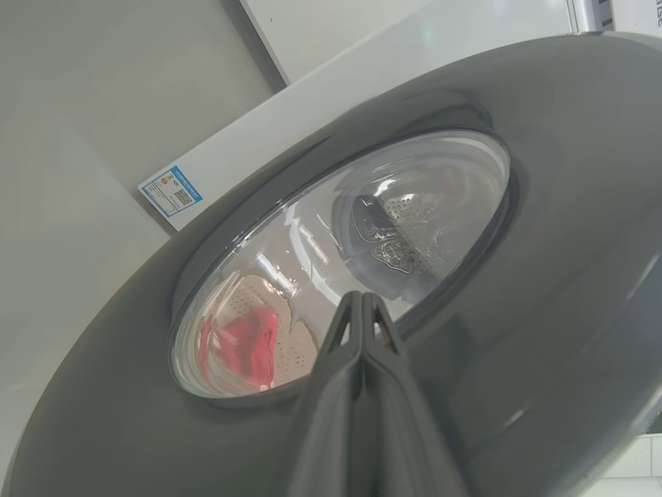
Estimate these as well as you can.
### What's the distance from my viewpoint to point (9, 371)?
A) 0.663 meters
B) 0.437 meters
B)

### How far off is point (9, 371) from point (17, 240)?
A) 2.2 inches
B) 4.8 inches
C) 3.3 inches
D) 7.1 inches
D)

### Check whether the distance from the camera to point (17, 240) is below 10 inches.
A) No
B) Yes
A)

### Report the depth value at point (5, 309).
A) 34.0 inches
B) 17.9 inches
B)

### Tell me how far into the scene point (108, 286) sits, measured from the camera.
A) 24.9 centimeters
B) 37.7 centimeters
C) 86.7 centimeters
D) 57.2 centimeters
D)

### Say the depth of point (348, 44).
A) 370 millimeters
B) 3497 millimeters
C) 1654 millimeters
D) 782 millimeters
A)

